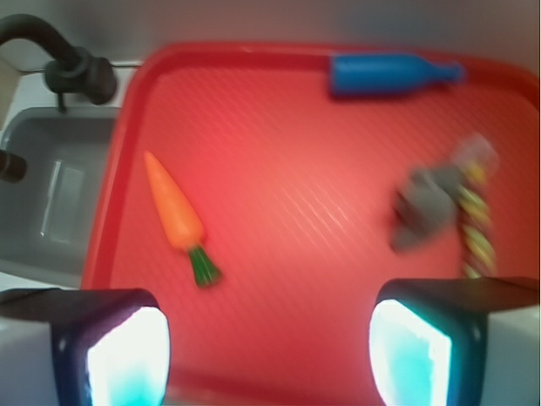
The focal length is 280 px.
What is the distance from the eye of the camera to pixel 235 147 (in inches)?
9.72

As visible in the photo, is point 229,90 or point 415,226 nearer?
point 415,226

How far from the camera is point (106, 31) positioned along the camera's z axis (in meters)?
0.251

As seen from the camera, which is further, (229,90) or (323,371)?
(229,90)

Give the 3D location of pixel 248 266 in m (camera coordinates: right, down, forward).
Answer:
(-0.007, 0.049, 0.228)

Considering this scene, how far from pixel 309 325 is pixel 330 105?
0.186 m

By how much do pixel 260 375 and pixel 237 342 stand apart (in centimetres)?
3.0

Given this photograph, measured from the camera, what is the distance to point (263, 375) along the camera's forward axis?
21.3cm

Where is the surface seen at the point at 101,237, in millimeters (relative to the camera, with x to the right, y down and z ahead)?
(-131, 25, 230)

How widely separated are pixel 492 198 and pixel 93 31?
0.390m

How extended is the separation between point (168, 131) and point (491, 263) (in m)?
0.288

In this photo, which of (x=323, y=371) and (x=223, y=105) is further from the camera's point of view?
(x=223, y=105)

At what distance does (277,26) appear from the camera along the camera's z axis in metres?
0.234

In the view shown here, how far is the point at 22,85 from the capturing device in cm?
30.0

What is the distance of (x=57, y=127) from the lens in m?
0.284

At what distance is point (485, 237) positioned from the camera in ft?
0.654

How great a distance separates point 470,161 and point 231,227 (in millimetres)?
188

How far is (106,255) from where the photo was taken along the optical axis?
0.766ft

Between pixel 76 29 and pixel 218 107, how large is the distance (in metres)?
0.161

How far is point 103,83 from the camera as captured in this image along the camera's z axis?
0.260 meters

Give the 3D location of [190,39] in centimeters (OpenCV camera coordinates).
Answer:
(-6.2, -15.7, 25.4)
